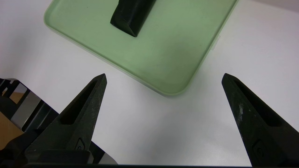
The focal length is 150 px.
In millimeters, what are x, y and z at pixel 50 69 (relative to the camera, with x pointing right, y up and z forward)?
(-226, 36, 338)

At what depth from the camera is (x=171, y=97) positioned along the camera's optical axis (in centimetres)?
26.4

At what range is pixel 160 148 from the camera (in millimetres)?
251

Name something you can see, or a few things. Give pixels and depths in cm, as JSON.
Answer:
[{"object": "case", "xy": [131, 16], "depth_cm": 27.6}]

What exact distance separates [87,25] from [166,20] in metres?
0.178

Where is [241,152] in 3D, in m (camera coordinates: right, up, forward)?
(0.135, -0.100, 0.224)

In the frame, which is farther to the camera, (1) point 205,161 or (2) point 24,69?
(2) point 24,69

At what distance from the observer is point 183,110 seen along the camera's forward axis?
25.5 centimetres

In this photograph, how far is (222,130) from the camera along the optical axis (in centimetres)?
23.6

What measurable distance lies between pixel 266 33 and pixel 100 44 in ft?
1.008

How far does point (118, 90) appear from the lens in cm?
29.0

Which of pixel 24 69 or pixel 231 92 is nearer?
pixel 231 92

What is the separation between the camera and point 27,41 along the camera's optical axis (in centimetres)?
37.2

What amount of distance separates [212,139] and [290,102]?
0.418 feet

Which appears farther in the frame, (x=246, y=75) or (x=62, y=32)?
(x=62, y=32)

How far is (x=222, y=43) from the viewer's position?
264 mm

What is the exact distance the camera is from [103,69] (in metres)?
0.306

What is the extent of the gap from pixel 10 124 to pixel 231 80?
0.599 meters
